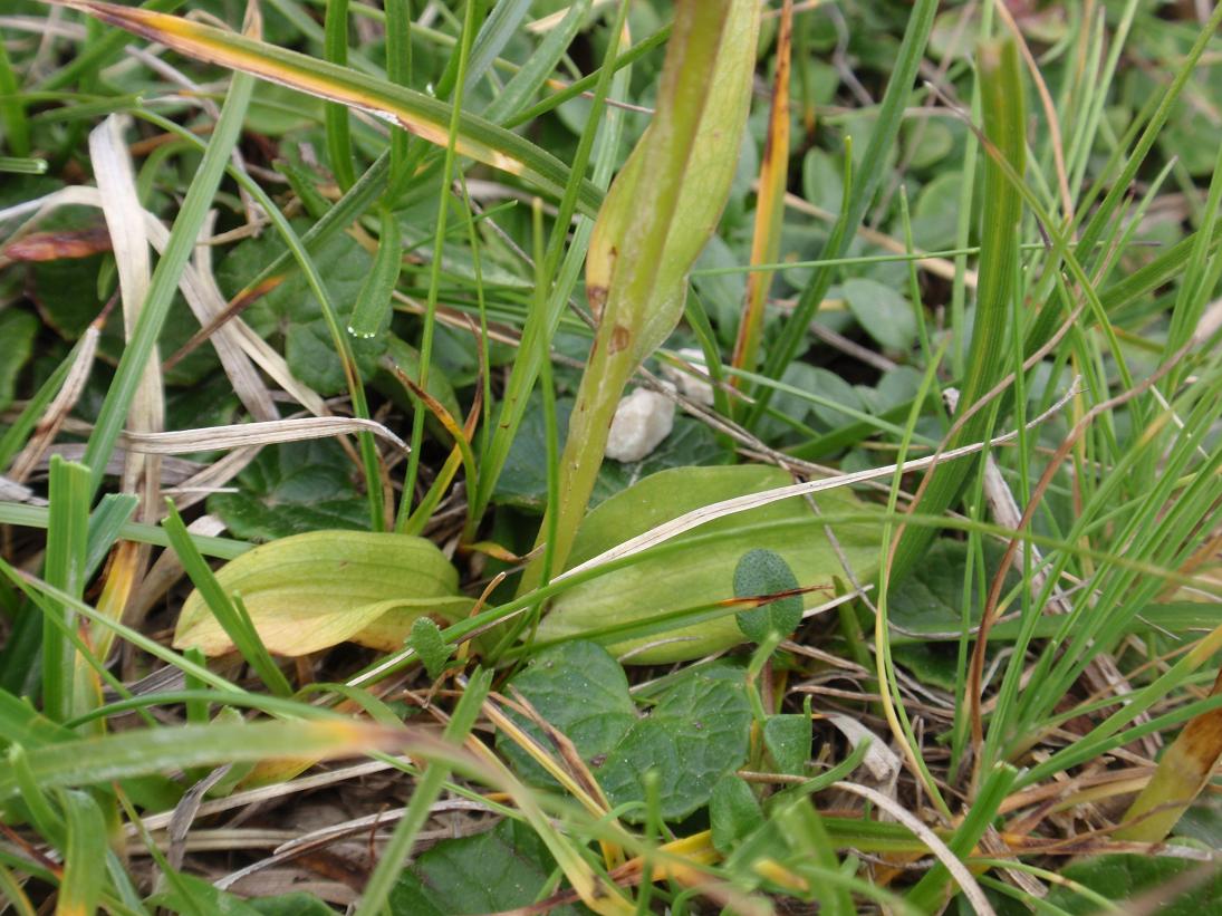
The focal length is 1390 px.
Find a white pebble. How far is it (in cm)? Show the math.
Pixel: (640, 425)
Edges: (614, 456), (664, 395)
Span in pixels = √((664 - 614)² + (456 - 395)²) = 79 px
Real span ≈ 1.1 cm
Distance = focal length × real span / span in pixels = 1390 × 1.1 / 79 = 19.4 cm
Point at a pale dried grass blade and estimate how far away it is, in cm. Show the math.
Pixel: (787, 492)
Edges: (552, 580), (1073, 394)
Span in pixels = √((1073 - 552)² + (580 - 394)²) = 553 px
Real span ≈ 6.8 cm
Distance = focal length × real span / span in pixels = 1390 × 6.8 / 553 = 17.1 cm
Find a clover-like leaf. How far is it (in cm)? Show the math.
Pixel: (682, 744)
Edges: (613, 803), (744, 684)
Span in pixels = √((744 - 613)² + (803 - 684)²) = 177 px
Real span ≈ 2.0 cm
Distance = focal length × real span / span in pixels = 1390 × 2.0 / 177 = 15.7 cm
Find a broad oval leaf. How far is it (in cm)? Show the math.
Pixel: (700, 558)
Edges: (541, 622), (869, 507)
Span in pixels = √((869 - 541)² + (622 - 507)²) = 348 px
Real span ≈ 4.5 cm
Distance = focal length × real span / span in pixels = 1390 × 4.5 / 348 = 18.0 cm
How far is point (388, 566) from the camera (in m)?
0.172
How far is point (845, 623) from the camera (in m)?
0.180
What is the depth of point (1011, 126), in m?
0.136
